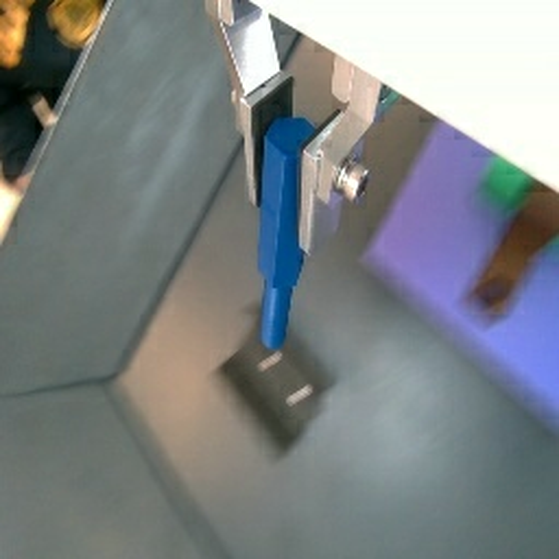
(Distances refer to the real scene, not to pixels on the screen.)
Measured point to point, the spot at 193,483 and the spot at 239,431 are 9.1 cm apart.
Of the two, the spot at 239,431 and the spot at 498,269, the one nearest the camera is the spot at 498,269.
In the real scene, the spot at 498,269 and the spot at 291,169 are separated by 28.1 cm, point to point.
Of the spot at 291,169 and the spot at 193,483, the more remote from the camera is the spot at 193,483.
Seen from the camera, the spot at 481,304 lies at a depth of 31.9 cm.
